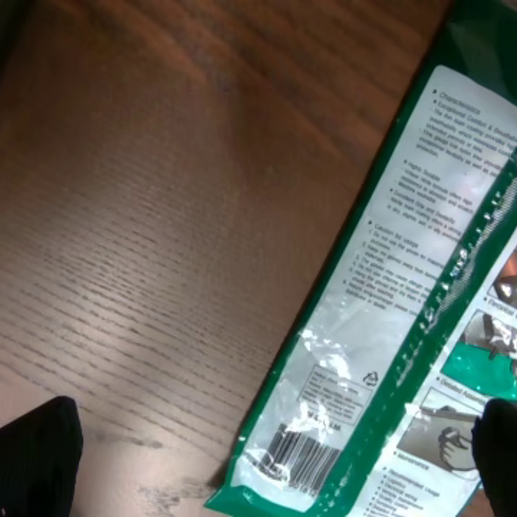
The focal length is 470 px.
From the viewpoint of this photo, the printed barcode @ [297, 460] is ten inches away.
